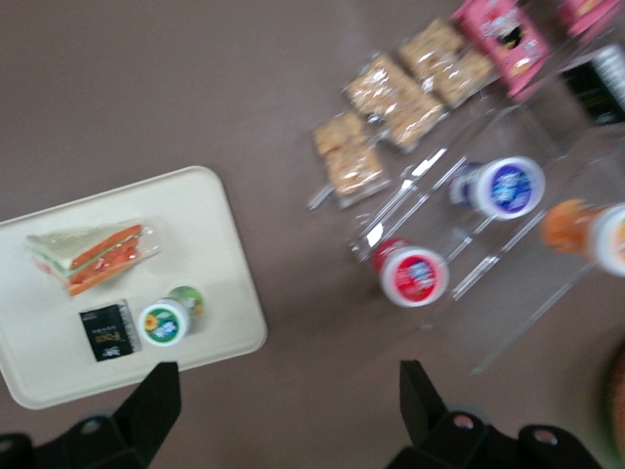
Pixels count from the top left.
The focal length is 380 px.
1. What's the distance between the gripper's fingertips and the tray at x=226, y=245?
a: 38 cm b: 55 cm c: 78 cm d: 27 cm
a
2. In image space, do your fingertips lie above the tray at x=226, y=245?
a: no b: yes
a
